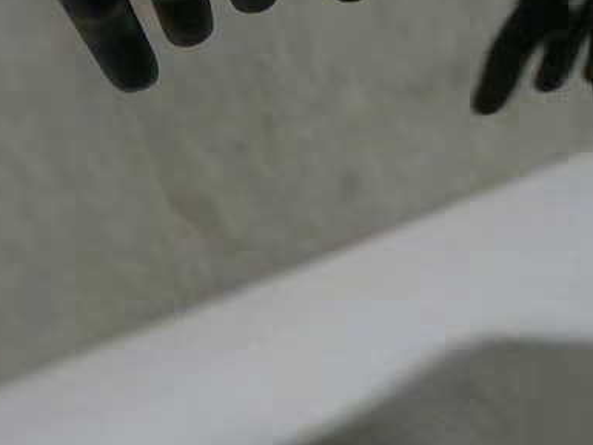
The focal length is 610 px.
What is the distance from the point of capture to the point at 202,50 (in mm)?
637

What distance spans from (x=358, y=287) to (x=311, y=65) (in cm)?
26.0

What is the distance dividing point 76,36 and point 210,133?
0.151 metres

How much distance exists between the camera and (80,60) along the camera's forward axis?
1.965ft

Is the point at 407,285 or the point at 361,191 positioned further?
the point at 361,191

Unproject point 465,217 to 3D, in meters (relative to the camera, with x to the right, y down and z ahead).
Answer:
(0.201, -0.006, 0.698)

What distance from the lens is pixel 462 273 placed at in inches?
21.23

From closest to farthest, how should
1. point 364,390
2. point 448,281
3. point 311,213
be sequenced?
point 364,390, point 448,281, point 311,213

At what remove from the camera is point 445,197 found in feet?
2.496

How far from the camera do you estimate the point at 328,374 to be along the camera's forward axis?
0.434 metres

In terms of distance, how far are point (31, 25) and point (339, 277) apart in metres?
0.371

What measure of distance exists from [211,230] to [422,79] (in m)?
0.315

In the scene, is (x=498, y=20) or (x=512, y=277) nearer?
(x=512, y=277)

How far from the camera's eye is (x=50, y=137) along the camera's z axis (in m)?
0.596

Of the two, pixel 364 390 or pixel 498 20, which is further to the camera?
pixel 498 20

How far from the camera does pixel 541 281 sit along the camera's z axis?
1.565 ft

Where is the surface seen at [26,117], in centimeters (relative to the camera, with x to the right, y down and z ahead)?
(-24.5, -9.6, 58.8)

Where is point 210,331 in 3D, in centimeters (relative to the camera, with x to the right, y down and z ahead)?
(-8.0, 10.4, 58.5)

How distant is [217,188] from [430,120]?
278mm

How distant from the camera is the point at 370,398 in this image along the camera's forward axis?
38.8 centimetres

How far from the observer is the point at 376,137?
717 mm

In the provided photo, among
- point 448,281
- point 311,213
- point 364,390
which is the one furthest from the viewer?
point 311,213

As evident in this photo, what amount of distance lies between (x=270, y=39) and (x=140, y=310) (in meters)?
0.316
